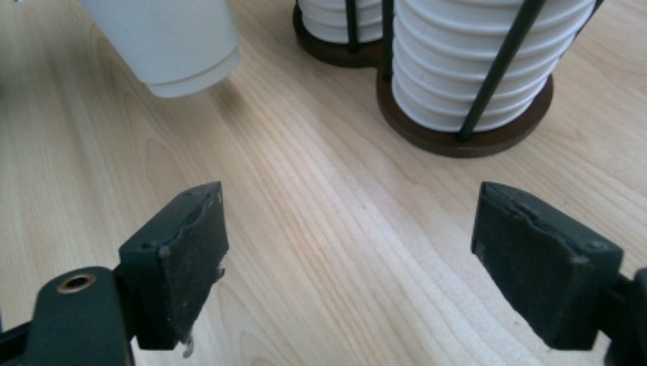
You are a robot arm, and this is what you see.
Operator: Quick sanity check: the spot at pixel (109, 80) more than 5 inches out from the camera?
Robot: yep
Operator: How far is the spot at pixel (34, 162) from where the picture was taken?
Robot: roughly 10.0 inches
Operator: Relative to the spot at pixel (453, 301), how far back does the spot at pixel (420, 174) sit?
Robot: roughly 1.3 inches
